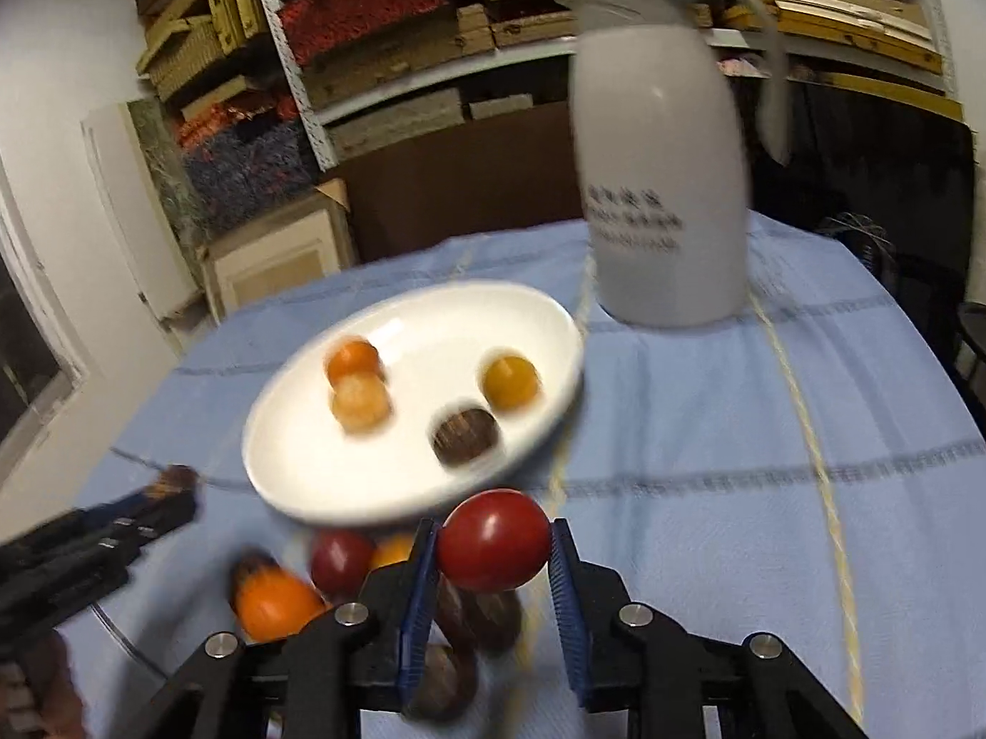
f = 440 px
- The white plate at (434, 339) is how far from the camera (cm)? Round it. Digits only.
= 38
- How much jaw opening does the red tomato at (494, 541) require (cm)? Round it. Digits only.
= 3
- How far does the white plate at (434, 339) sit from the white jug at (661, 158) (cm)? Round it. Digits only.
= 24
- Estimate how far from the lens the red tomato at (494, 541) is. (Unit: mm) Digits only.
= 108
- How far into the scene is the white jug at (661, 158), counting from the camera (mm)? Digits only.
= 239
